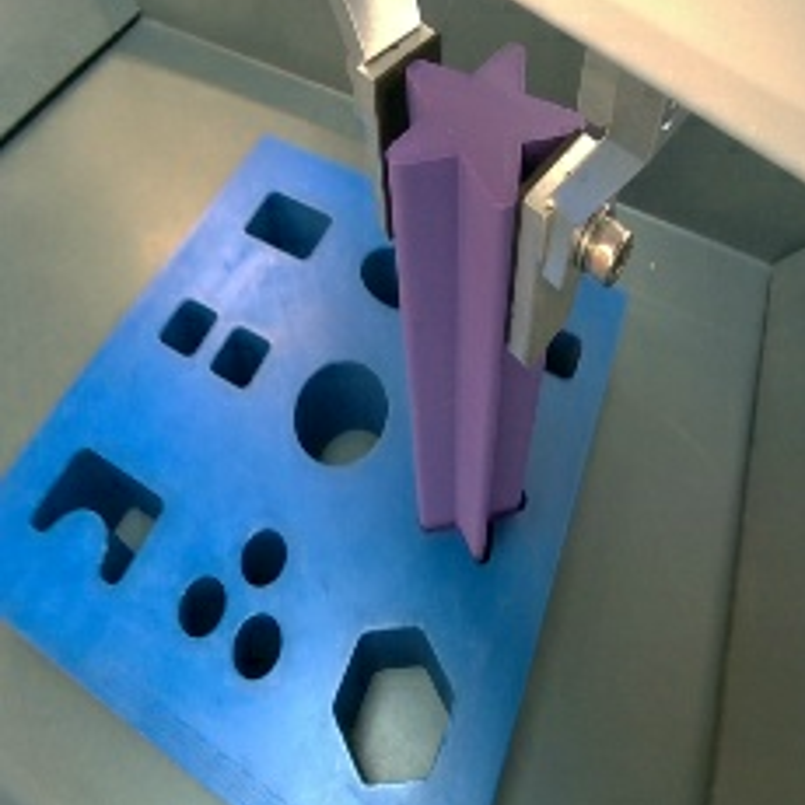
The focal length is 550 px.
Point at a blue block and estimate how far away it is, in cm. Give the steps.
Location: (183, 537)
Opposite edges: (73, 388), (542, 608)
Apparent span = √((542 − 73)² + (608 − 388)²) = 518 px
True span ≈ 22.4 cm
Depth = focal length × true span ÷ apparent span = 550 × 22.4 ÷ 518 = 23.8 cm
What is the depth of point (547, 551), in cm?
22.1
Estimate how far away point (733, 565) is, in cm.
27.0
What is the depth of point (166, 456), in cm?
23.9
